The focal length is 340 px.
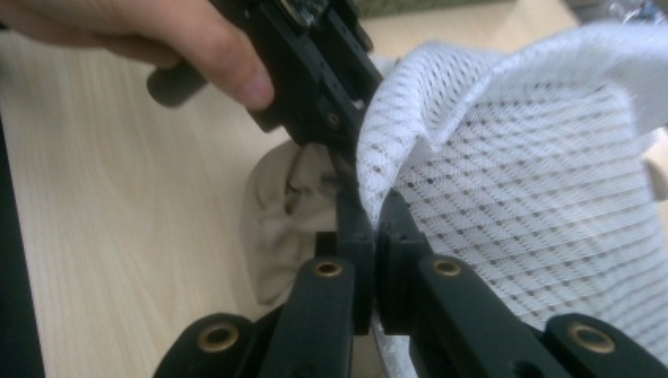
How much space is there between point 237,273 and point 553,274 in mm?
175

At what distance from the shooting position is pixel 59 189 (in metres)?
0.216

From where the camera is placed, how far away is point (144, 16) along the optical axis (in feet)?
0.367

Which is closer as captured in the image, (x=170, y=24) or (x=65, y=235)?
(x=170, y=24)

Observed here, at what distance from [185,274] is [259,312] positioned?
0.052 meters

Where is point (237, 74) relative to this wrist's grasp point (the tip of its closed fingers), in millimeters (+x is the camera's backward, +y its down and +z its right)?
(-6, -46, -42)

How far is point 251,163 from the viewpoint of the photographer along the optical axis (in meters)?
0.251

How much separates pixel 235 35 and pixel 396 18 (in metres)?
0.284

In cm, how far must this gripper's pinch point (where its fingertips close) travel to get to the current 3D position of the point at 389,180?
1.8

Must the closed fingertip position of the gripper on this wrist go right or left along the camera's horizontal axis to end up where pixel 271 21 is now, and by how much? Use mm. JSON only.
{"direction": "left", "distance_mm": 31}

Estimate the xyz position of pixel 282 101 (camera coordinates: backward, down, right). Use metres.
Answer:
(-0.141, -0.036, -0.021)

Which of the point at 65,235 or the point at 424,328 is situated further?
the point at 65,235

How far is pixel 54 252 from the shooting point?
201 mm

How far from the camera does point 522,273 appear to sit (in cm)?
14.9

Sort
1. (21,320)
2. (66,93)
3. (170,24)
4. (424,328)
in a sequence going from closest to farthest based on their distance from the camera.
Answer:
1. (424,328)
2. (170,24)
3. (21,320)
4. (66,93)

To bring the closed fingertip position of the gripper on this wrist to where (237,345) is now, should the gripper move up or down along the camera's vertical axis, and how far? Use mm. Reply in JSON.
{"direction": "down", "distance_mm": 18}

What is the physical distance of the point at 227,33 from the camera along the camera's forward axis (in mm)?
113

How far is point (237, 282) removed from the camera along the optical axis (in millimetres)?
219

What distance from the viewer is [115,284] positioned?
0.203 meters

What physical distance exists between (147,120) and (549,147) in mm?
254

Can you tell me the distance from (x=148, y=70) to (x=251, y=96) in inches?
7.36

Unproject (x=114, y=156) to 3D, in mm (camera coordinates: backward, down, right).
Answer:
(-231, -22, -149)

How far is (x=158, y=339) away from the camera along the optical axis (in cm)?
19.7

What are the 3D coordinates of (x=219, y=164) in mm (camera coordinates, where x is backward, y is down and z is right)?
(-246, -17, -82)

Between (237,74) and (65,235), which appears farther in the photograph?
(65,235)

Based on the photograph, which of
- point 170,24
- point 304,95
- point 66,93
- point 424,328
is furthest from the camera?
point 66,93
